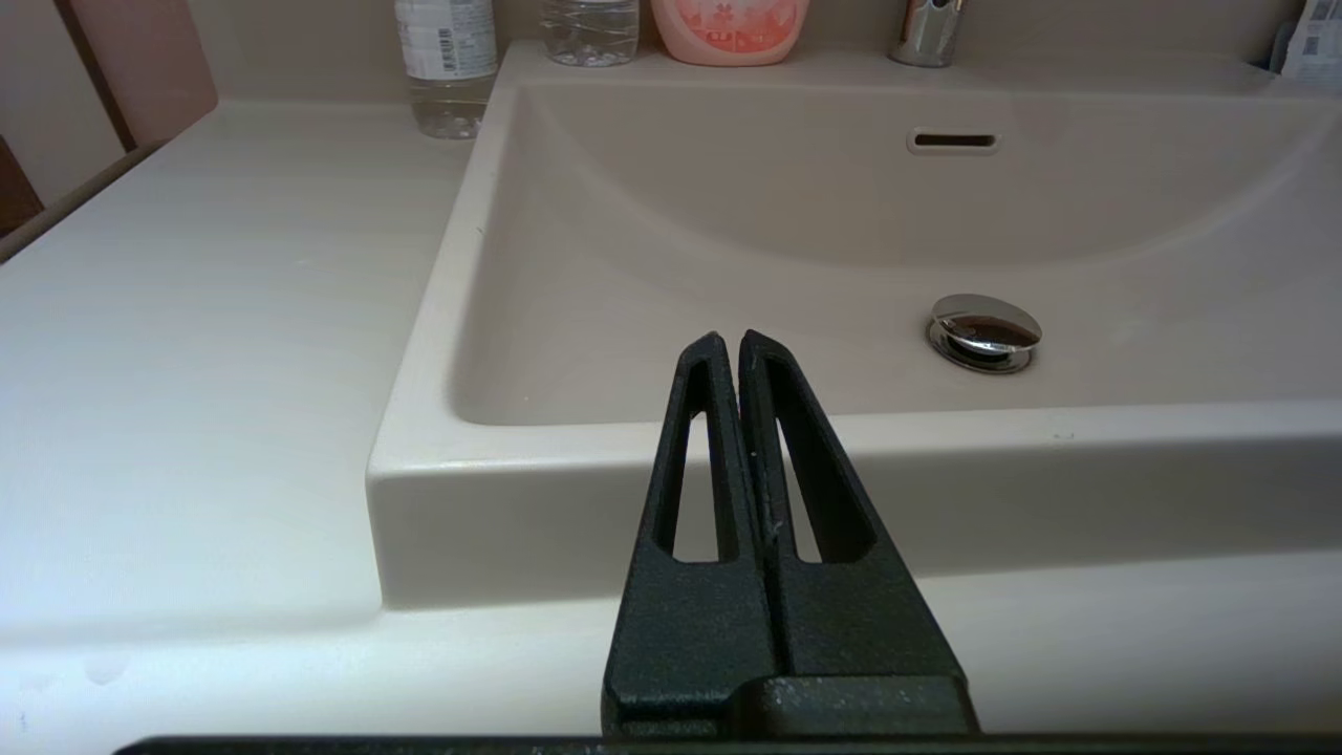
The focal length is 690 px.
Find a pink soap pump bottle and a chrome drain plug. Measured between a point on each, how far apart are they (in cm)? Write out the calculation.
Pink soap pump bottle: at (719, 33), depth ≈ 44.4 cm
Chrome drain plug: at (986, 333), depth ≈ 41.1 cm
Gap across the image ≈ 25.4 cm
Depth gap = 44.4 - 41.1 = 3.3 cm
Straight-line distance = √(gap across the image² + depth gap²) = √(25.4² + 3.3²) = 25.6 cm
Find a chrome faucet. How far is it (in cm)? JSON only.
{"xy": [925, 43], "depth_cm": 47.9}
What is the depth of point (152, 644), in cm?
18.3
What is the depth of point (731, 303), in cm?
42.2
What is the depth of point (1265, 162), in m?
0.474
